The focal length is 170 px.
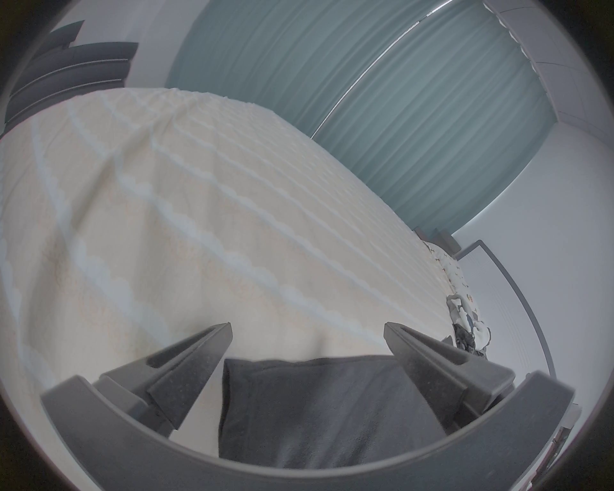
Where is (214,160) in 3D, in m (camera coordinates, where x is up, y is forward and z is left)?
(0.122, 0.203, 0.131)

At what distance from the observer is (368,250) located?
330 millimetres

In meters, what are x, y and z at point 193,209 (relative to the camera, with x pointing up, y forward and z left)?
(0.034, 0.137, 0.106)

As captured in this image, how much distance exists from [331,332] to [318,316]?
2.0 centimetres

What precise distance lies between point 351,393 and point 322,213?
0.264m

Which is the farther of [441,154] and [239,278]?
[441,154]

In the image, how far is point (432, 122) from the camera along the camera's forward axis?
3.031 feet

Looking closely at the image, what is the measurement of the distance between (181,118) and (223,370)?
0.391 m

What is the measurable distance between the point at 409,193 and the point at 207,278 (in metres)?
1.665

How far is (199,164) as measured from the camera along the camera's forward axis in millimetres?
177

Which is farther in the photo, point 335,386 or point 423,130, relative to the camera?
point 423,130

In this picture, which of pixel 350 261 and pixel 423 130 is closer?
pixel 350 261

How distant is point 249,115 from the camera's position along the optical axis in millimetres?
485

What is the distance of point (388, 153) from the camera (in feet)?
3.814

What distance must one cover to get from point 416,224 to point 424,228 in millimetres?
126

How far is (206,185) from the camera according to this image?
0.538 ft

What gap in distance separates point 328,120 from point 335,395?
1.471m

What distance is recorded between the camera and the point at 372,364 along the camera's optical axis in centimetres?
13.7

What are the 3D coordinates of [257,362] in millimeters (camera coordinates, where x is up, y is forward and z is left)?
(-76, 92, 32)

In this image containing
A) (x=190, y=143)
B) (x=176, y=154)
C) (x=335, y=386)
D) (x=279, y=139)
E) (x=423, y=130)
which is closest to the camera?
(x=335, y=386)

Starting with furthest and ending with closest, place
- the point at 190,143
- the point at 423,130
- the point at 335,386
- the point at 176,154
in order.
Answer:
the point at 423,130 > the point at 190,143 > the point at 176,154 > the point at 335,386

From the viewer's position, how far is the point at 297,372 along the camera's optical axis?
0.096 meters

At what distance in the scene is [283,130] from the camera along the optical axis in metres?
0.617
